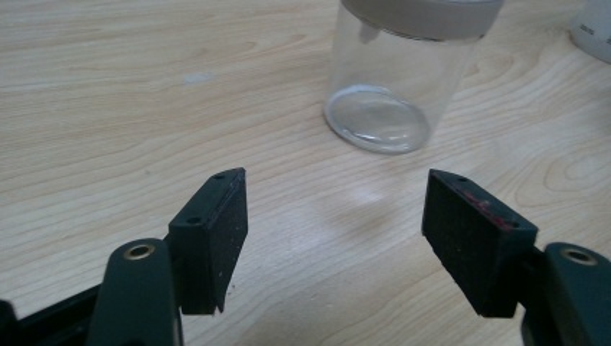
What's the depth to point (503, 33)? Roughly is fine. 14 inches
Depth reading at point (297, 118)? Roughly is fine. 8 inches
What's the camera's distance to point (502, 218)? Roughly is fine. 3 inches
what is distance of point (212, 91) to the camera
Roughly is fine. 9 inches
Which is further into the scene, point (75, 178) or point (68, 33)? point (68, 33)
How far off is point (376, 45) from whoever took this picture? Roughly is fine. 6 inches
